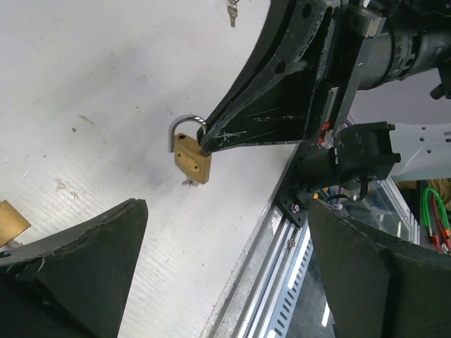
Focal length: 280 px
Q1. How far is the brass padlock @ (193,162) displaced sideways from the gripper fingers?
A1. 0.027 meters left

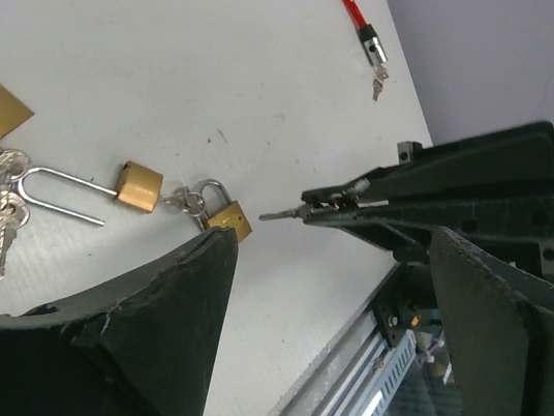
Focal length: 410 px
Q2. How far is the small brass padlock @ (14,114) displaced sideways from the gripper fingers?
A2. 0.177 meters left

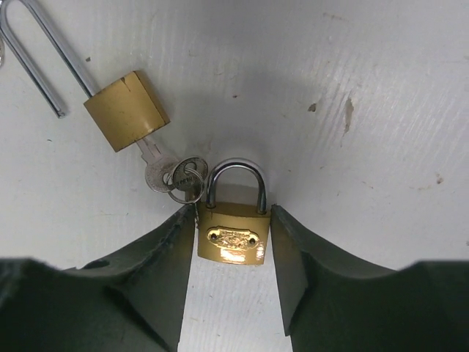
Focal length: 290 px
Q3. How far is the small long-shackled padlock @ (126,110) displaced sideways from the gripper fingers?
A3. 0.046 meters left

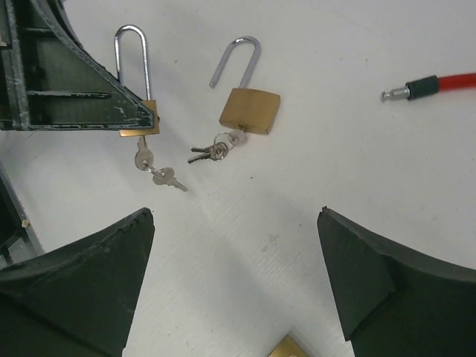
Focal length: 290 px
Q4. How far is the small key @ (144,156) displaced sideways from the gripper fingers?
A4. 0.073 meters left

